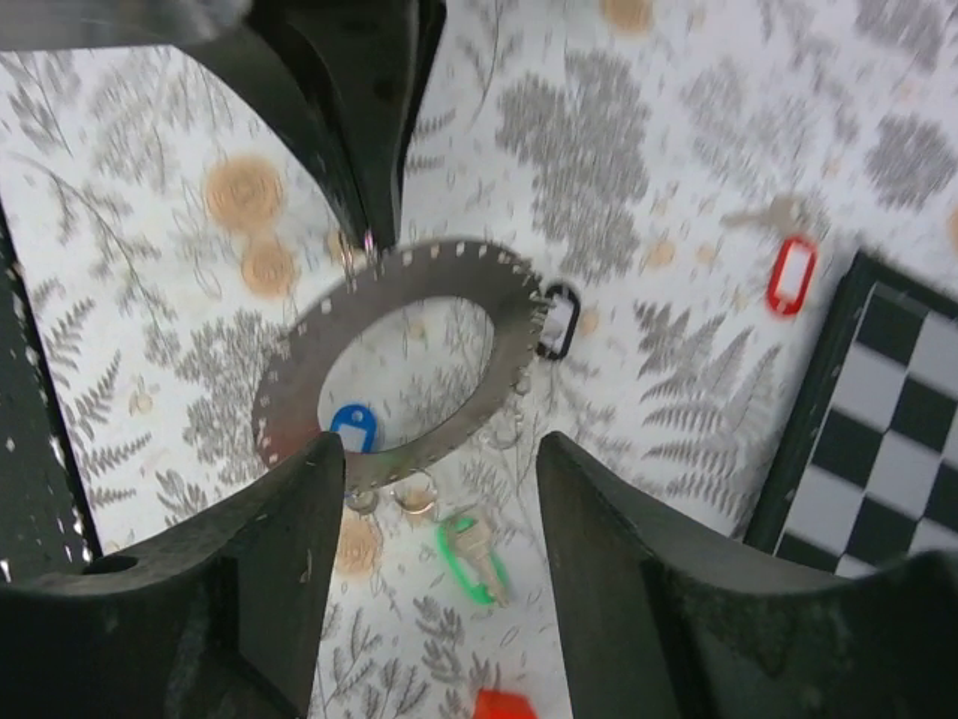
- the chessboard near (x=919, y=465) depth value (millimeters): 348
- tool tip to the red-tagged key near (x=795, y=261) (millimeters): 308
- side offset from the jaws to the floral cloth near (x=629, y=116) (millimeters): right: 105
- the chessboard side relative to gripper (left/right): right
- the floral cloth approach-axis distance ahead of gripper (millimeters): 259
